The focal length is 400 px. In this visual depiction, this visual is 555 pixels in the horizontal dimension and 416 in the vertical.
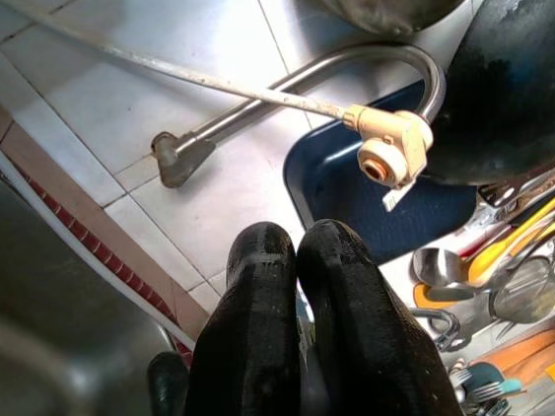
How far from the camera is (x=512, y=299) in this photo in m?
0.747

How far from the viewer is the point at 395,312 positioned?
6.5cm

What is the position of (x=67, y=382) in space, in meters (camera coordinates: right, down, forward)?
(-0.252, 0.210, 0.461)

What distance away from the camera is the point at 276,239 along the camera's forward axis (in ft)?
0.298

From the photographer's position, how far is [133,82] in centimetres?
40.5

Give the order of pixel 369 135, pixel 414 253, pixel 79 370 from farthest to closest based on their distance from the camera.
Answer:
pixel 414 253, pixel 79 370, pixel 369 135

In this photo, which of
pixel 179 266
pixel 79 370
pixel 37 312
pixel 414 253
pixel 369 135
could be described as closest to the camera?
pixel 369 135

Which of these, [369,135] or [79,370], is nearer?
[369,135]

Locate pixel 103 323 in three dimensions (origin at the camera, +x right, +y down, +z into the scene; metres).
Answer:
(-0.206, 0.137, 0.457)

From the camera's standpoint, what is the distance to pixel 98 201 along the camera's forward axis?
469 mm

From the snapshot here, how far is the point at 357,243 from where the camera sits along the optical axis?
87 mm

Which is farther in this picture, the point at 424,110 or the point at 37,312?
the point at 37,312

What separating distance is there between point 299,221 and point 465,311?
17.51 inches

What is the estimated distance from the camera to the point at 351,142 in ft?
1.610

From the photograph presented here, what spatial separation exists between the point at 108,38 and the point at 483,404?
3.196 feet

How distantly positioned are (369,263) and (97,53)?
39.1cm

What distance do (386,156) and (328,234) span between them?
238 millimetres

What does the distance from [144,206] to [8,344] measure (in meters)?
0.211

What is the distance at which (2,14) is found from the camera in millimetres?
336

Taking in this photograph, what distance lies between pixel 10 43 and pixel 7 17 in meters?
0.022

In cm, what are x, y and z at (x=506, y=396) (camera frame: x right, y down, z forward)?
(51.0, 42.2, 87.4)

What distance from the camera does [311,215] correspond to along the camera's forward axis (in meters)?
0.562

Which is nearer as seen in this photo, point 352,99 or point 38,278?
point 38,278
